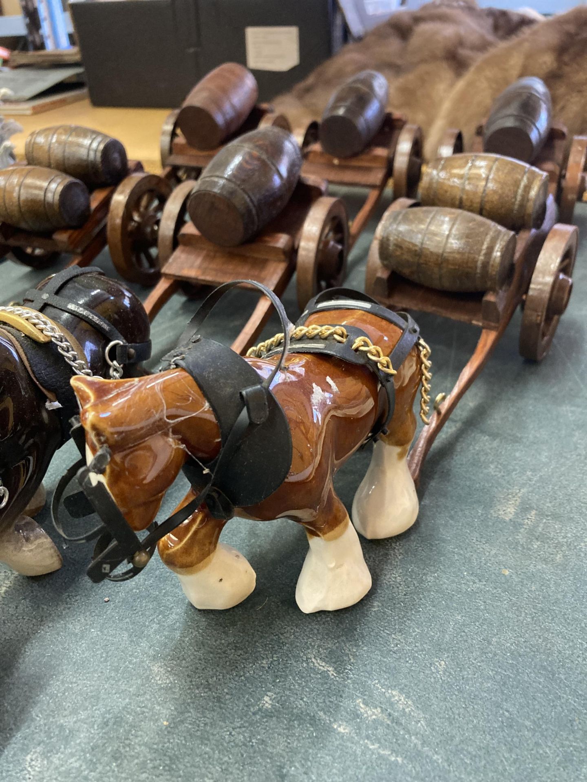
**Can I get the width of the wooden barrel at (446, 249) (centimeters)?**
5.9 cm

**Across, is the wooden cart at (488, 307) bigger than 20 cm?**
no

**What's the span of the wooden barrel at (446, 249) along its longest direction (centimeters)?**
9.6 cm

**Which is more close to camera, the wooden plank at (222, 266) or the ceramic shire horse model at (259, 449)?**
the ceramic shire horse model

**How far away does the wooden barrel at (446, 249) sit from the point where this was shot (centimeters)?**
63.2 cm

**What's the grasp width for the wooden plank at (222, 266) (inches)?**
1.1 in

